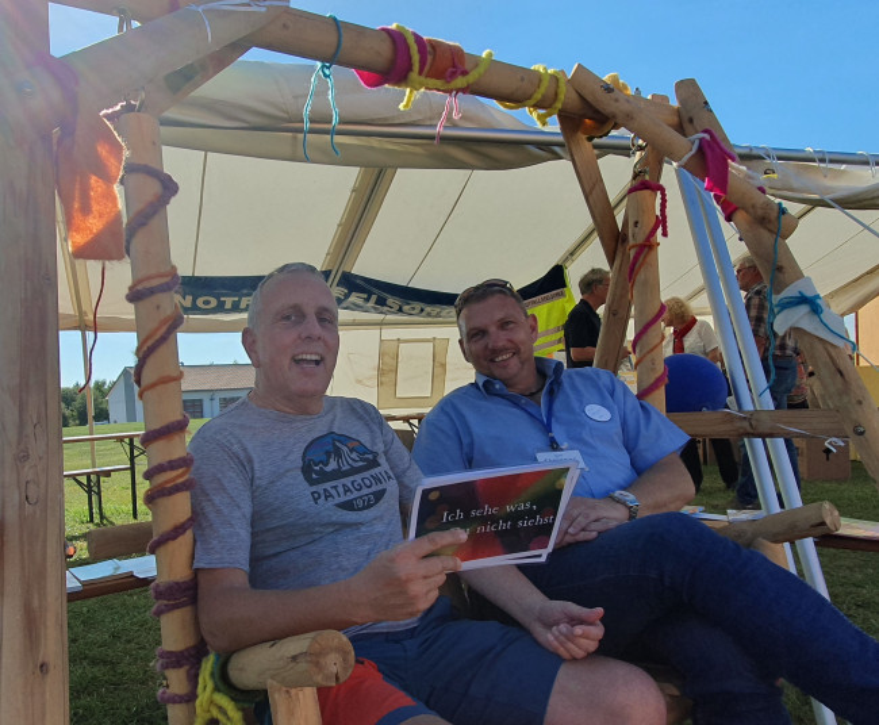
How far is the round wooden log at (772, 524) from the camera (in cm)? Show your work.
Edge pixels: (723, 536), (837, 510)
Physical size ≈ 27.5 cm
Size in pixels = sqrt((837 - 723)^2 + (536 - 510)^2) = 117 px
Focal length ≈ 720 px
Distance = focal length * physical size / size in pixels = 720 * 27.5 / 117 = 169.2 cm
